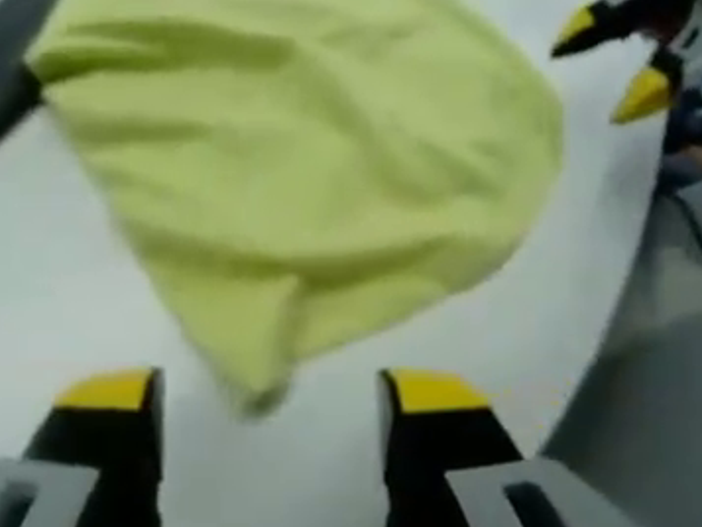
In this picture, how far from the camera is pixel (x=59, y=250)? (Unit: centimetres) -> about 14.3 cm
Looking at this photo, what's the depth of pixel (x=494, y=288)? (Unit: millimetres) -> about 194 mm
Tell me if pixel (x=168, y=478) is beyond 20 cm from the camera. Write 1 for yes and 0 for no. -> 0
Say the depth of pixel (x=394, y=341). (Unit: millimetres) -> about 169 mm
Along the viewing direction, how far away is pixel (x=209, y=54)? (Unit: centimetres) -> about 19.4 cm
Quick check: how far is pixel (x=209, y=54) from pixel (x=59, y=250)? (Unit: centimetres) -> about 13.0 cm
